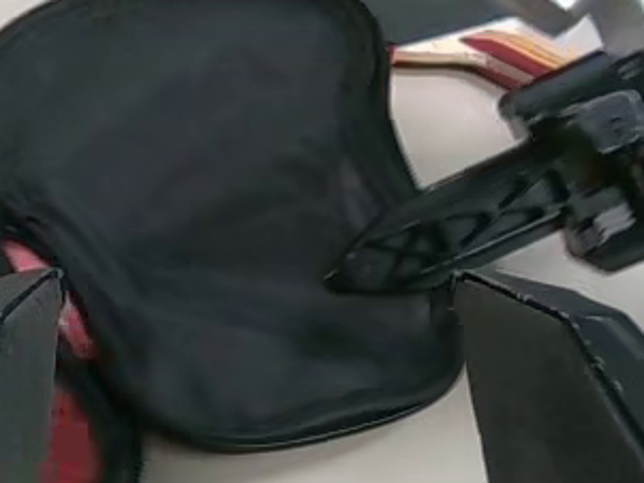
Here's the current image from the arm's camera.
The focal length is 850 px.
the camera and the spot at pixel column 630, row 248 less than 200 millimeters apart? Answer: no
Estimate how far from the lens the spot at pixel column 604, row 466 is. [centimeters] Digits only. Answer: 7.4
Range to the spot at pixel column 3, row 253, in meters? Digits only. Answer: 0.256
